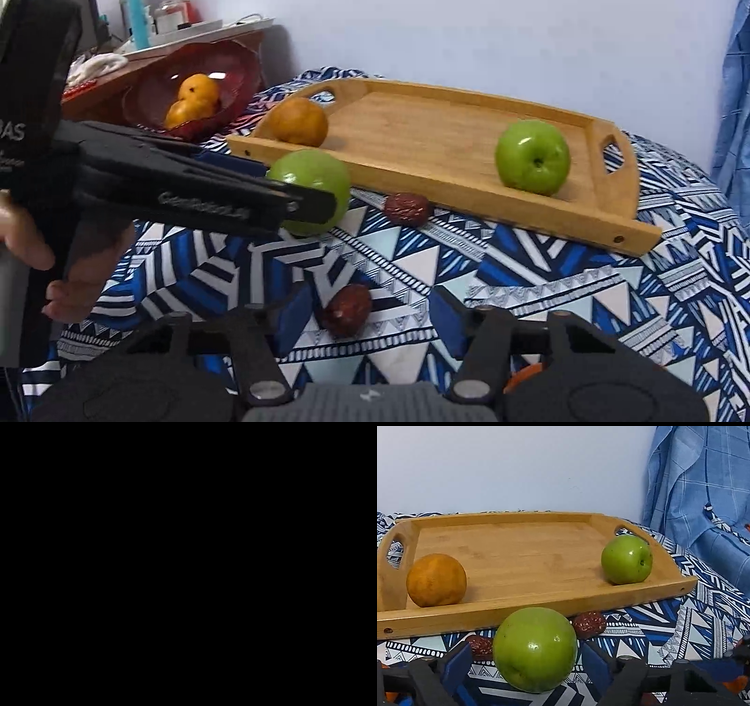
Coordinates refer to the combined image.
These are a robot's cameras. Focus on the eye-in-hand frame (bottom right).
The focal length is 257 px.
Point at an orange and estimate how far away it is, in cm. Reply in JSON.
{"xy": [436, 579], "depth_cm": 18.4}
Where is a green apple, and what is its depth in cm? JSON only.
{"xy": [627, 559], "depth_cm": 24.6}
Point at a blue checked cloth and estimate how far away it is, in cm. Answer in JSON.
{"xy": [718, 469], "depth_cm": 53.8}
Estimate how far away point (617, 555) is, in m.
0.251
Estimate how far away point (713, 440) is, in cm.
50.2
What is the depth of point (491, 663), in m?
0.186
